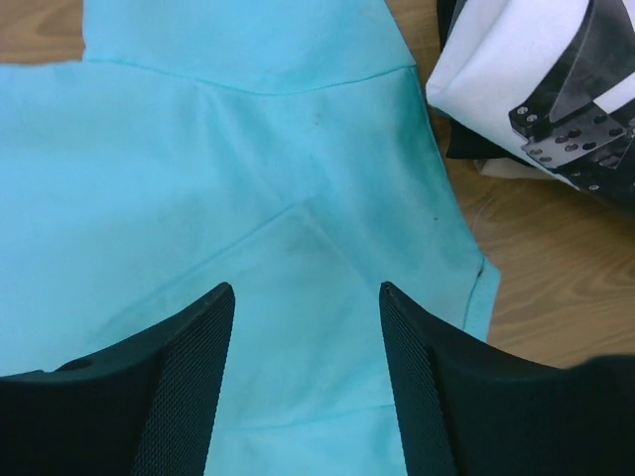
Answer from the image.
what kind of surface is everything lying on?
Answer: a brown wooden surface
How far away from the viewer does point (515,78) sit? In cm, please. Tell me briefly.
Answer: 13.8 cm.
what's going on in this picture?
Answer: a black two-fingered gripper is over a light blue piece of fabric that looks like a garment, with some black and white cloth off to the right.
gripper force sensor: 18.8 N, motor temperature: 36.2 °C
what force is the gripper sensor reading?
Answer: the gripper force sensor reads 18.8 N.
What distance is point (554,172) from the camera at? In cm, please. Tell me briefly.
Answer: Around 15.6 cm.
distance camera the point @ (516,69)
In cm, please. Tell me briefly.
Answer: Approximately 13.7 cm.
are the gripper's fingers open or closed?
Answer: open
